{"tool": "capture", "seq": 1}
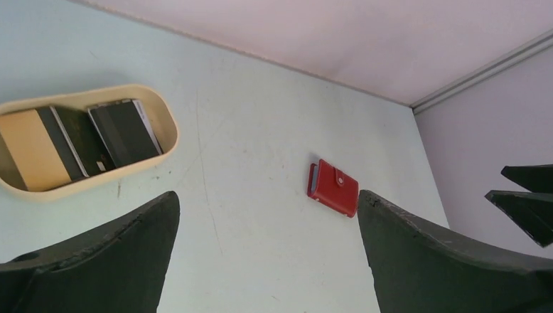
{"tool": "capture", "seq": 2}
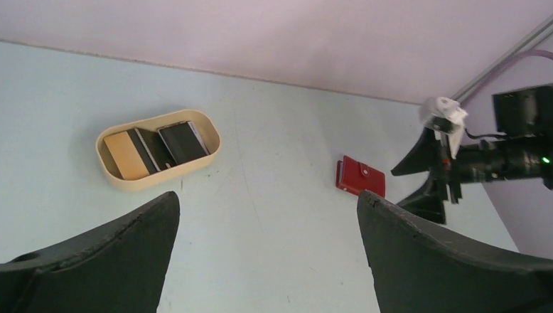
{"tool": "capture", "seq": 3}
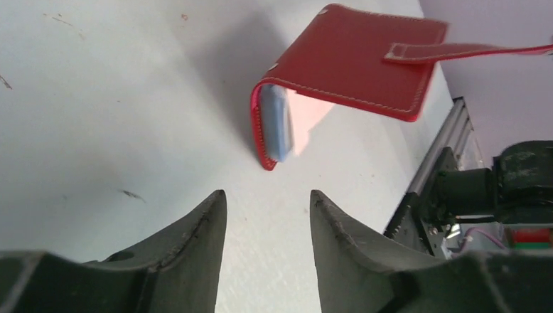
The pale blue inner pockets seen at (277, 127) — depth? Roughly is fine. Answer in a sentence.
I'd say 18 cm.
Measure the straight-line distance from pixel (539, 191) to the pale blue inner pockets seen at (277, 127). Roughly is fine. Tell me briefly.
33 cm or so.
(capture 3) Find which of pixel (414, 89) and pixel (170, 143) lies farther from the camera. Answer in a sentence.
Pixel (170, 143) is the farther one.
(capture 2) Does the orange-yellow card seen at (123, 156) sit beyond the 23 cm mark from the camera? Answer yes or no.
Yes
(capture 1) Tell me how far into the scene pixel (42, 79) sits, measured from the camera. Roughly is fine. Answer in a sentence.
It's 36 cm away.
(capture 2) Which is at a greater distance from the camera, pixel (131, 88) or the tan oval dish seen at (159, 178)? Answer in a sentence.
It would be pixel (131, 88).
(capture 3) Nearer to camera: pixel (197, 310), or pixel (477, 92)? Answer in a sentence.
Pixel (197, 310) is nearer.
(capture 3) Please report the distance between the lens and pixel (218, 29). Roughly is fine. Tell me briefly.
Maybe 21 cm.
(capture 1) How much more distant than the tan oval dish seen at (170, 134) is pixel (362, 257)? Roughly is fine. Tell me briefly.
Roughly 18 cm.
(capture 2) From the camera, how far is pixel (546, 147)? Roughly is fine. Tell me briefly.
About 38 cm from the camera.
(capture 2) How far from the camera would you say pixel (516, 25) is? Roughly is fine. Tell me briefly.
Roughly 73 cm from the viewpoint.
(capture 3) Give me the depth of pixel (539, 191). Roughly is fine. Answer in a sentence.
The depth is 34 cm.
